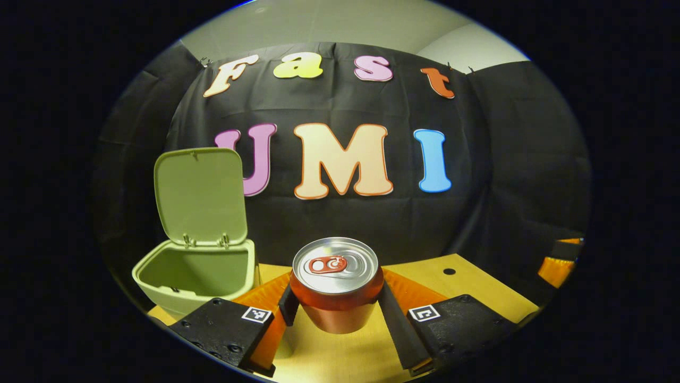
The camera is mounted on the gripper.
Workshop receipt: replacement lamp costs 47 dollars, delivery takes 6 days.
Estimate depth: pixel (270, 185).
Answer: Around 56.9 centimetres
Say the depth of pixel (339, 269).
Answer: Around 10.0 centimetres
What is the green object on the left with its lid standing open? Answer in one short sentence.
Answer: It is a small bin with a hinged lid.
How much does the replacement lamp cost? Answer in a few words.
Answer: 47 dollars
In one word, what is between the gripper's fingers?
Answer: Can
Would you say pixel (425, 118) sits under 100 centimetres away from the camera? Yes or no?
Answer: Yes
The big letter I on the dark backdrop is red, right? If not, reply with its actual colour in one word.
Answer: Blue
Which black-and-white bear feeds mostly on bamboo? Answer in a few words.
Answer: The giant panda
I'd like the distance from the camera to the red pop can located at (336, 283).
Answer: Around 9.0 centimetres
